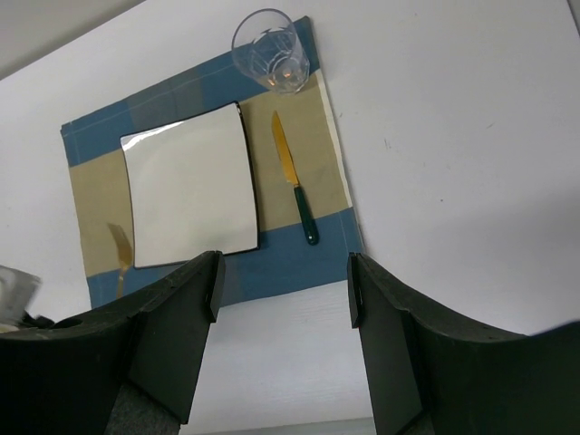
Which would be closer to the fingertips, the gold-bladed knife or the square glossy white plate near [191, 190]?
The gold-bladed knife.

